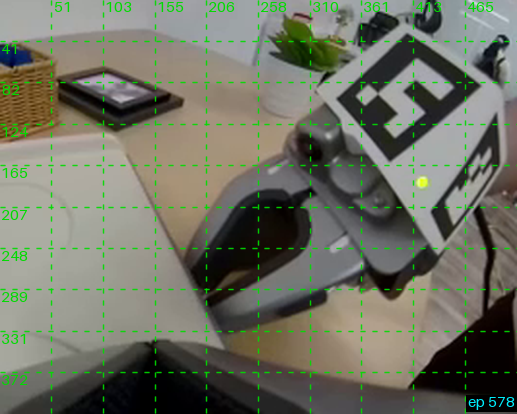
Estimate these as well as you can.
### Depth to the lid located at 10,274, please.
Approximately 3.9 inches.

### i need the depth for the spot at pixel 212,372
3.2 inches, roughly.

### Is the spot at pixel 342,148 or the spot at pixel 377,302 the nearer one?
That would be the spot at pixel 342,148.

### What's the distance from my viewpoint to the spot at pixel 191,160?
13.8 inches from the camera.

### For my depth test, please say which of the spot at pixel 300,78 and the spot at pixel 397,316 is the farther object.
It would be the spot at pixel 300,78.

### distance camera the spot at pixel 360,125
I'd say 5.9 inches.

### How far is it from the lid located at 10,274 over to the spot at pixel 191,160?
Straight line: 10.6 inches.

